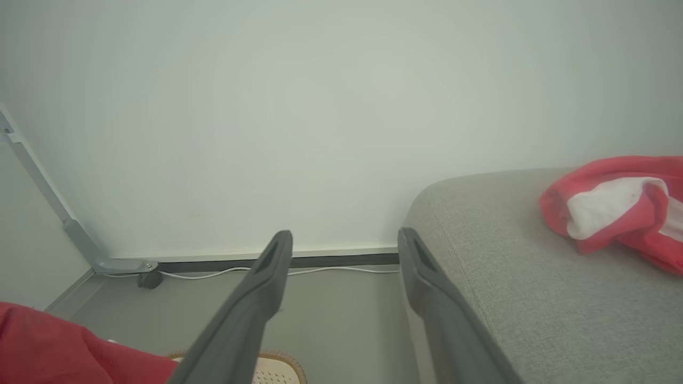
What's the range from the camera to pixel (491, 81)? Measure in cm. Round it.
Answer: It's about 54 centimetres away.
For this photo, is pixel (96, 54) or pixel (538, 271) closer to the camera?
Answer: Pixel (538, 271) is closer.
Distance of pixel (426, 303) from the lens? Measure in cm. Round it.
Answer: Pixel (426, 303) sits about 8 centimetres away.
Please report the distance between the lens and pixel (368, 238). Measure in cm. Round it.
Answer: Maybe 78 centimetres.
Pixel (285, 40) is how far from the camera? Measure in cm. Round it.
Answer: 52 centimetres or so.
